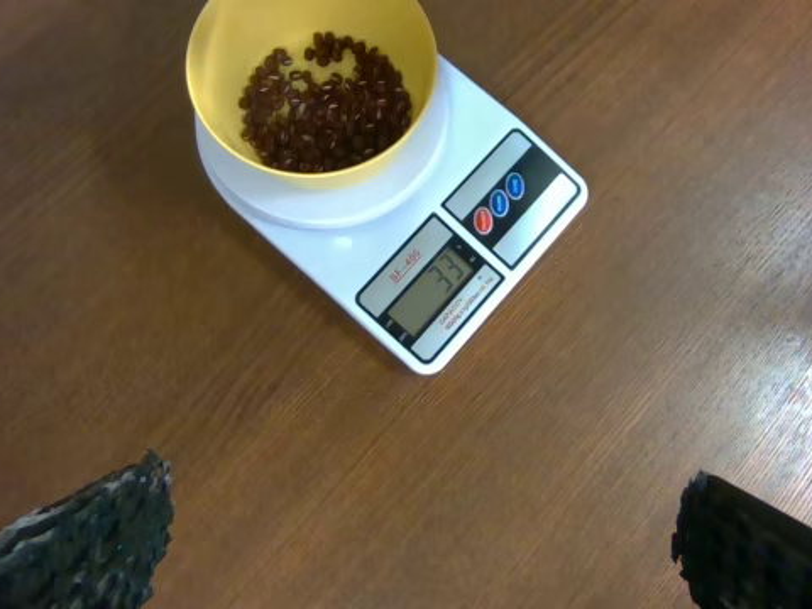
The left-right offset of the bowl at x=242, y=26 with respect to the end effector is 9.9 cm to the left.
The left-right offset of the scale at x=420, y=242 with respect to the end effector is 0.7 cm to the left.
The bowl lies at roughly 28.3 cm from the camera.
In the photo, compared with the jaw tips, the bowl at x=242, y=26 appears higher.
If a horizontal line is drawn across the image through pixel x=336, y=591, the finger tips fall above it.
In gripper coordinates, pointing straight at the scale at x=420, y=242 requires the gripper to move down.
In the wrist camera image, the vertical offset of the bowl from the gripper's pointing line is 7.8 cm up.
